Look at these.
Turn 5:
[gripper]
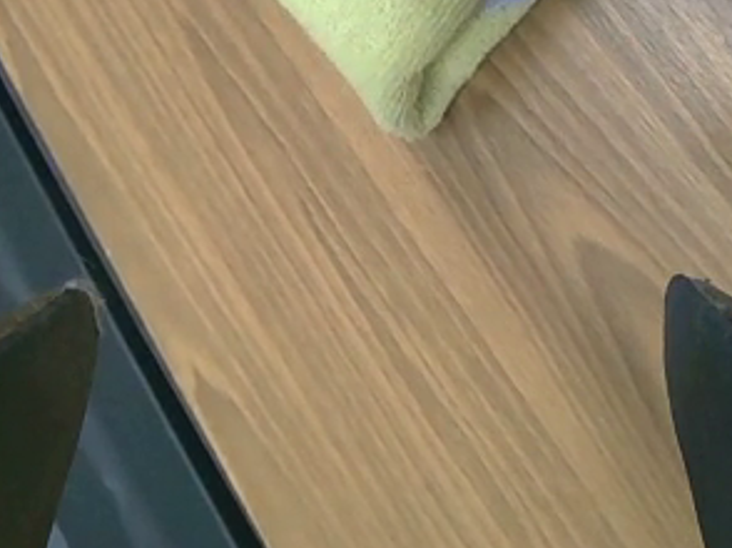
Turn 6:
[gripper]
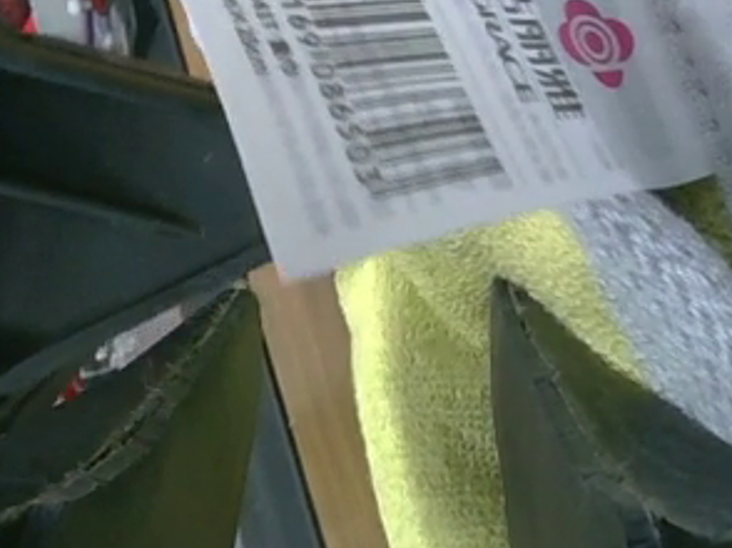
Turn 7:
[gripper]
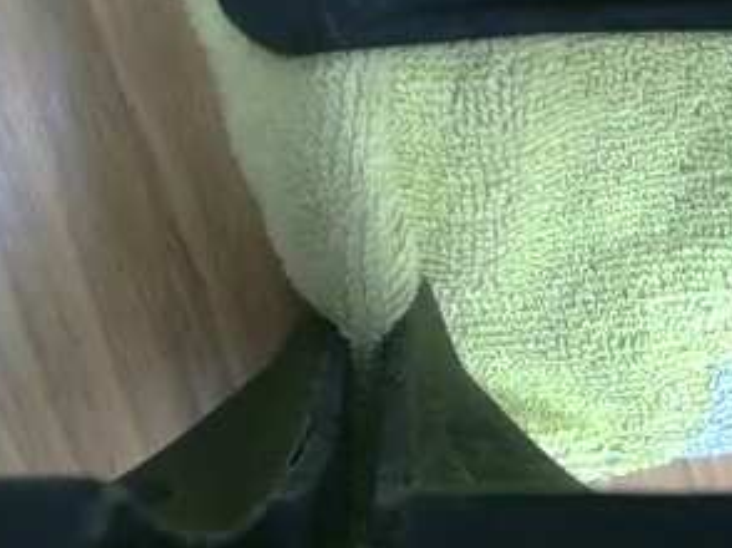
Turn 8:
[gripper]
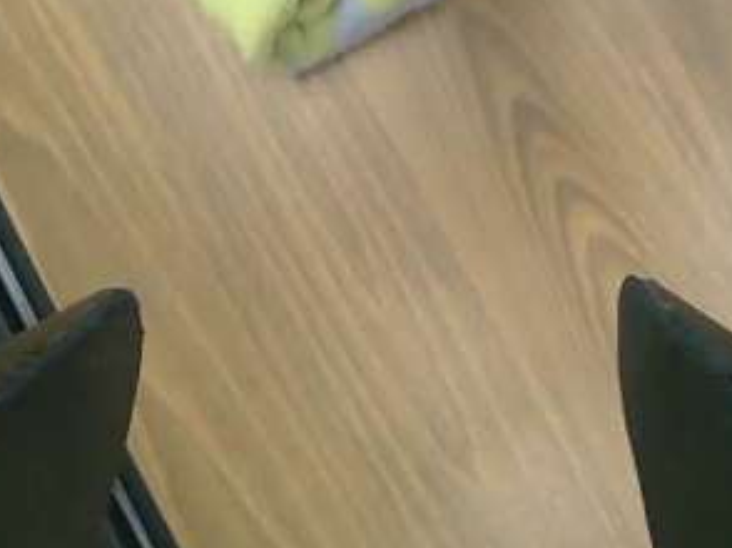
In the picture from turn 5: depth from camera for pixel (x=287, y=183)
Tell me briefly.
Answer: Somewhere near 298 millimetres.
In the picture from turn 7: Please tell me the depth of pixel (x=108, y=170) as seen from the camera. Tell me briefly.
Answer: Looks like 137 millimetres.
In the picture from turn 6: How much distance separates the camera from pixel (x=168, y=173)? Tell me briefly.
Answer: Estimated at 171 millimetres.
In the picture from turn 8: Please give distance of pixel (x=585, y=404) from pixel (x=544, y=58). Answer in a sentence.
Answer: I get 114 millimetres.
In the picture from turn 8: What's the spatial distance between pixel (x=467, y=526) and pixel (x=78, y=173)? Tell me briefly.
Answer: Close to 187 millimetres.
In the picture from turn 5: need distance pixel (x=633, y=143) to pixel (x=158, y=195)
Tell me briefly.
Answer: Estimated: 191 millimetres.
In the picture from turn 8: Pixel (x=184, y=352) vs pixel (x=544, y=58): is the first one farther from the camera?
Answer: yep
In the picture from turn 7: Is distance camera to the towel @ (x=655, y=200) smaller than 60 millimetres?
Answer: nope
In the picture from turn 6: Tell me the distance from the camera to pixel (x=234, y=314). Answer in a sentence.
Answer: I'd estimate 131 millimetres.
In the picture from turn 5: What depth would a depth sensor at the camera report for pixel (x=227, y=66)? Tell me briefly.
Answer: Approximately 304 millimetres.
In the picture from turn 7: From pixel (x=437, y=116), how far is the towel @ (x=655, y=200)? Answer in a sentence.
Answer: I'd say 36 millimetres.
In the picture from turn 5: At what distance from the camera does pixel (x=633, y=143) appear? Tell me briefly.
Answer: Estimated at 211 millimetres.
